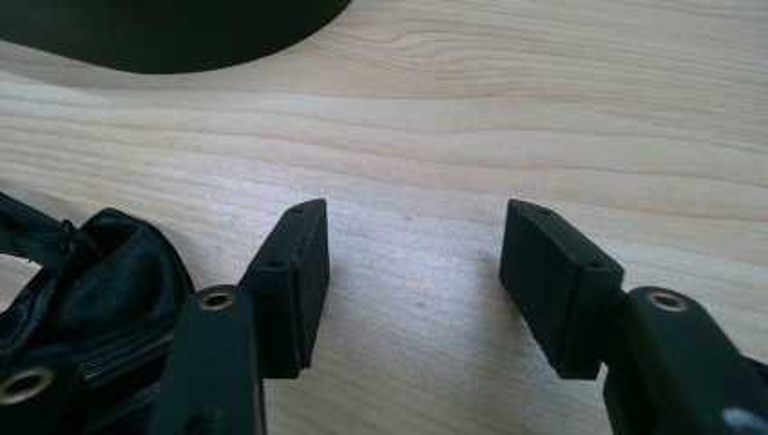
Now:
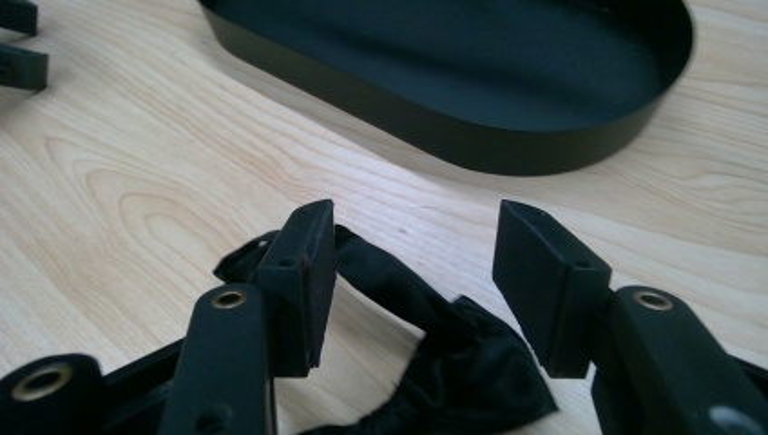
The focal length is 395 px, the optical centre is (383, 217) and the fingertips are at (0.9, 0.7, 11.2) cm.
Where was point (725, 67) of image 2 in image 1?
out of view
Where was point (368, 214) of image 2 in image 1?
[4, 146]
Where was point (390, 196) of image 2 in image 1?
[37, 121]
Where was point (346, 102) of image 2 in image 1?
out of view
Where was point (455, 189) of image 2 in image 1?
[127, 98]
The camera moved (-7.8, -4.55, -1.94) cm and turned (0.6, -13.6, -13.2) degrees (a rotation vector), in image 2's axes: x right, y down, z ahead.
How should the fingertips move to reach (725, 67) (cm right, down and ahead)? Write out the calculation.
In image 1: out of view, so can't triangulate
Estimated depth ≈ 20.5 cm
Right of the camera ≈ 17.9 cm
Down from the camera ≈ -7.8 cm
From the fingertips = (right, down, depth) − fingertips = (17.9, -7.8, 20.5) − (0.9, 0.7, 11.2) = (17.0, -8.5, 9.3) cm
Would closing now pinch that exact spot? no
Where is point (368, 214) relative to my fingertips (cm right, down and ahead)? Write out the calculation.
In image 1: (4, 146)
Lens distortion: small
Corrected for the turn = (4, 146) rotated by (-0.6, 13.6, 13.2) degrees = (173, 100)
Parallax in x = 173 − 368 = -195 px
Pixels from centre = 173 − 383 = -210 px
Depth = (focal length × move right − pixels from centre × move ahead) ÷ parallax = (395 × (-7.8) − (-210) × (-1.94)) ÷ (-195) = (-3081 − 407.4) ÷ (-195) = -3488.4 ÷ (-195) = 17.9 cm
Right of the camera = (x − centre x) × depth ÷ focal length = (368 − 383) × 17.9 ÷ 395 = -0.7 cm
Down from the camera = (y − centre y) × depth ÷ focal length = (214 − 217) × 17.9 ÷ 395 = -0.1 cm
From the fingertips = (right, down, depth) − fingertips = (-0.7, -0.1, 17.9) − (0.9, 0.7, 11.2) = (-1.6, -0.8, 6.7) cm
Would closing now pinch that exact spot? no
